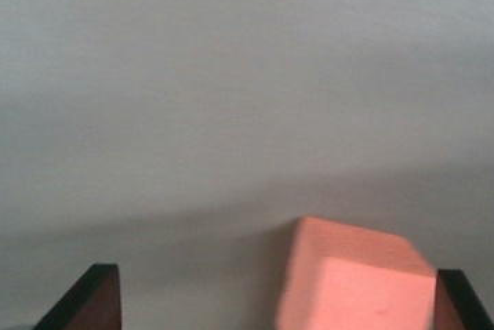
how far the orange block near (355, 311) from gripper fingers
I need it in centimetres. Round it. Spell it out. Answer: eight centimetres
